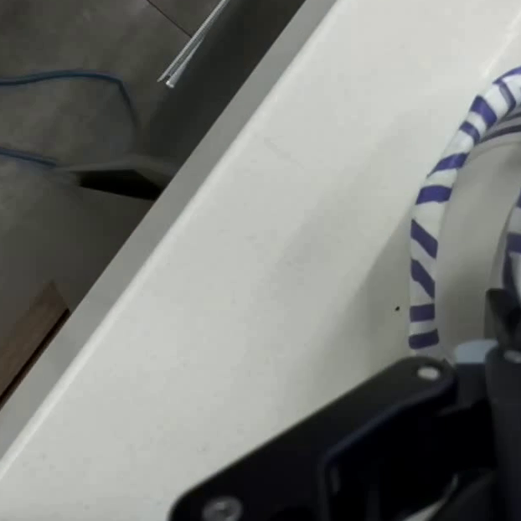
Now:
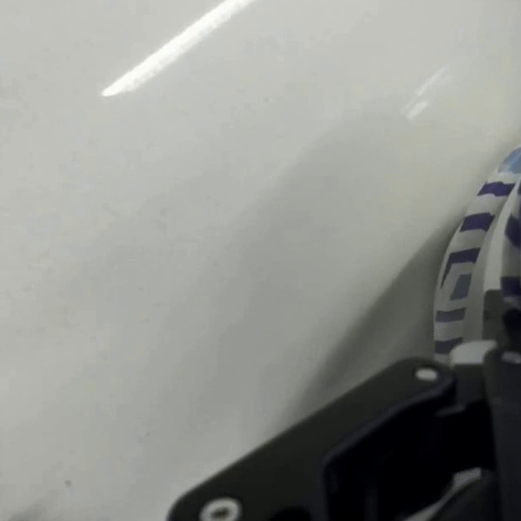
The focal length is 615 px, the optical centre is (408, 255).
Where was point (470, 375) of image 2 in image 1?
on the gripper
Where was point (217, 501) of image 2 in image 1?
on the gripper
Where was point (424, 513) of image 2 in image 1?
on the gripper
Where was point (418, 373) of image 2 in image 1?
on the gripper
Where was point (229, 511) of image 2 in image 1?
on the gripper
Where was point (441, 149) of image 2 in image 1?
out of view
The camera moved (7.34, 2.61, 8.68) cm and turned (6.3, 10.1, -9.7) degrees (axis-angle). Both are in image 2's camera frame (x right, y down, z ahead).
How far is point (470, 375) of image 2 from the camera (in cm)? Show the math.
In image 1: it moves with the camera, so can't triangulate
Depth ≈ 13.0 cm
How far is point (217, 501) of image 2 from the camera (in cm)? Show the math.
In image 1: it moves with the camera, so can't triangulate
Depth ≈ 8.8 cm
